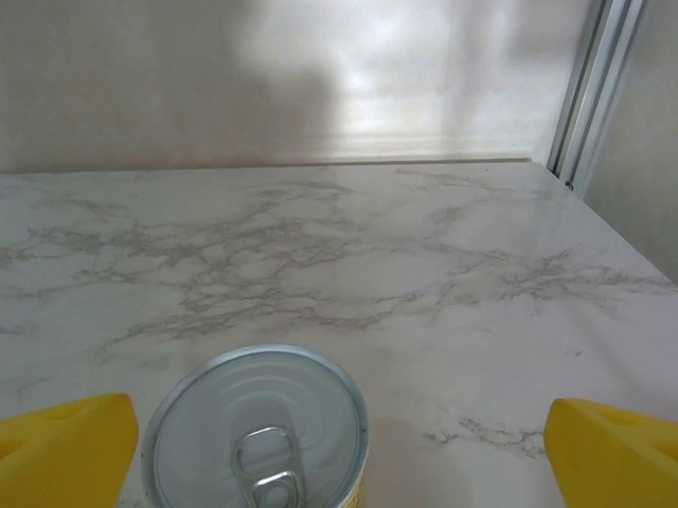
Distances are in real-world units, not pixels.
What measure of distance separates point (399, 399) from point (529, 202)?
27.4 centimetres

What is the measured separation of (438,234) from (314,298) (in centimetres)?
13.2

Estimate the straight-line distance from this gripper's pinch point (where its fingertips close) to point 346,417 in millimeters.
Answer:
54

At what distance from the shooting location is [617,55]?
0.410 meters

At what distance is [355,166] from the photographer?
0.479 meters

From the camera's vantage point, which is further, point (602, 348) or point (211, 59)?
point (211, 59)

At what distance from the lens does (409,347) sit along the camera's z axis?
0.252 metres

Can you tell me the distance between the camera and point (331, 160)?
0.494 m

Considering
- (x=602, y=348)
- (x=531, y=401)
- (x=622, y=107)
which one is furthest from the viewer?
(x=622, y=107)

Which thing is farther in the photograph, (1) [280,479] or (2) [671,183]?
(2) [671,183]

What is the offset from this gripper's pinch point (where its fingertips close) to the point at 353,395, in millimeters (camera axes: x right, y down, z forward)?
(5, 14, 57)

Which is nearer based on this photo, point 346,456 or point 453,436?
point 346,456

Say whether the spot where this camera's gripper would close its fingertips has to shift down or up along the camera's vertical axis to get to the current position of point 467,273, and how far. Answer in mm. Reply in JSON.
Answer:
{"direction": "up", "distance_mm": 24}

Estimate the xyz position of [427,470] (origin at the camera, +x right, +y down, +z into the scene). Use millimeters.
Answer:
(41, 98, 190)

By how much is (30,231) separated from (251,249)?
205 mm

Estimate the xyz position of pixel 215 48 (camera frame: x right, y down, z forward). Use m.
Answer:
(-0.124, -0.212, 0.418)

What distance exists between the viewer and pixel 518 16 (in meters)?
0.416

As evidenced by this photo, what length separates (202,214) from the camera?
39.0 cm

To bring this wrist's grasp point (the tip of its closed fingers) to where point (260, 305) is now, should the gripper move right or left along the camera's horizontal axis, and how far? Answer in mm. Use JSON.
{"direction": "left", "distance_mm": 54}

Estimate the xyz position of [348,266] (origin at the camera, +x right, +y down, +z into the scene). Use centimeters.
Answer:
(0.7, 0.7, 32.1)

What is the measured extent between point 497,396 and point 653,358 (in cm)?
10.3

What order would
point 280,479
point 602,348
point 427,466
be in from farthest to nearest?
point 602,348, point 427,466, point 280,479

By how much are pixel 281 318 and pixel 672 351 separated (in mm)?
239

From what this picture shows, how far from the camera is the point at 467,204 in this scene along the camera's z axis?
0.403 meters

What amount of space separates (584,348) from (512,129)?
31.4 cm

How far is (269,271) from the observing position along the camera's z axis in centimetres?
31.6

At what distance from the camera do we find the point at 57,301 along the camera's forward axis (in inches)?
11.36
